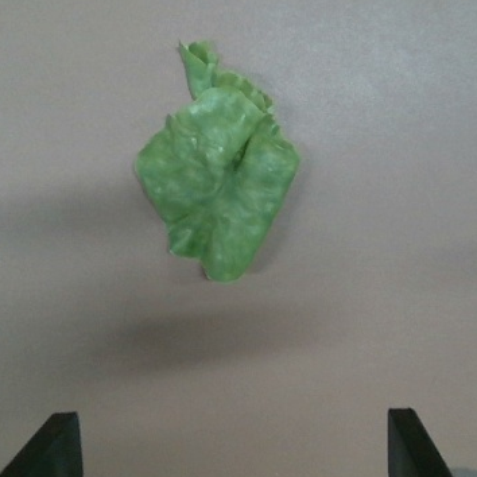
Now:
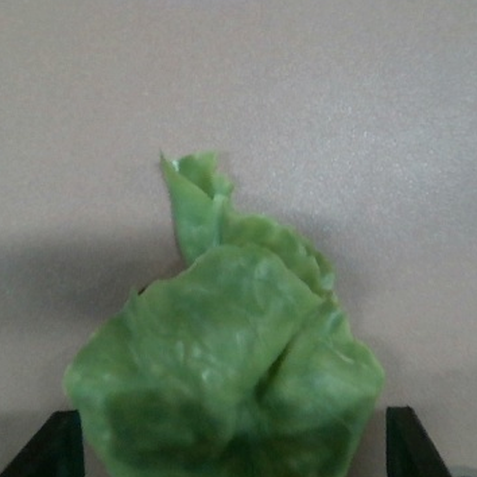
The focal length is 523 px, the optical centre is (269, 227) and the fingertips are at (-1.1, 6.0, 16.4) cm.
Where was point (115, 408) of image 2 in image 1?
[162, 175]
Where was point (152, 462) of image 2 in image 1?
[183, 204]
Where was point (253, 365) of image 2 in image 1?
[231, 148]
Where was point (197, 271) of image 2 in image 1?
[200, 101]
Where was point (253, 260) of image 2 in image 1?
[229, 94]
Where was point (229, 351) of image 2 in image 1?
[219, 140]
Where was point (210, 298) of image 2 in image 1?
[208, 114]
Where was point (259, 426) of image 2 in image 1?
[235, 180]
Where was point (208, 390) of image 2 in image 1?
[209, 161]
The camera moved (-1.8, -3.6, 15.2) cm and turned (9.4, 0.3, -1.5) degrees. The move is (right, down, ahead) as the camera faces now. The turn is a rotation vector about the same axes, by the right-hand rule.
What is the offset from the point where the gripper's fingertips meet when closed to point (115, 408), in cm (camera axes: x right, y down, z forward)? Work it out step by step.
Match in image 1: (162, 175)
Lens distortion: small
With the camera's turn undone = (162, 175) rotated by (-9.4, -0.3, 1.5) degrees = (160, 258)
Disparity in y = 258 - 408 = -150 px
Pixels from centre = 258 - 227 = 31 px
Depth = (focal length * move down - pixels from centre * move ahead) / disparity = (523 * (-3.6) - 31 * 15.2) / (-150) = (-1882.8 - 471.2) / (-150) = -2354 / (-150) = 15.7 cm
Right of the camera = (x - centre x) * depth / focal length = (115 - 269) * 15.7 / 523 = -4.6 cm
Down from the camera = (y - centre y) * depth / focal length = (408 - 227) * 15.7 / 523 = 5.4 cm
Offset = (right, down, depth) - fingertips = (-4.6, 5.4, 15.7) - (-1.1, 6.0, 16.4) = (-3.5, -0.6, -0.7) cm
Would the fingertips close on that exact spot? maybe
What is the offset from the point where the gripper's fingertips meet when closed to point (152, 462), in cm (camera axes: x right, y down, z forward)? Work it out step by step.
Match in image 1: (183, 204)
Lens distortion: small
With the camera's turn undone = (183, 204) rotated by (-9.4, -0.3, 1.5) degrees = (179, 288)
Disparity in y = 288 - 462 = -174 px
Pixels from centre = 288 - 227 = 61 px
Depth = (focal length * move down - pixels from centre * move ahead) / disparity = (523 * (-3.6) - 61 * 15.2) / (-174) = (-1882.8 - 927.2) / (-174) = -2810 / (-174) = 16.1 cm
Right of the camera = (x - centre x) * depth / focal length = (152 - 269) * 16.1 / 523 = -3.6 cm
Down from the camera = (y - centre y) * depth / focal length = (462 - 227) * 16.1 / 523 = 7.2 cm
Offset = (right, down, depth) - fingertips = (-3.6, 7.2, 16.1) - (-1.1, 6.0, 16.4) = (-2.5, 1.2, -0.3) cm
Would the fingertips close on that exact spot? maybe
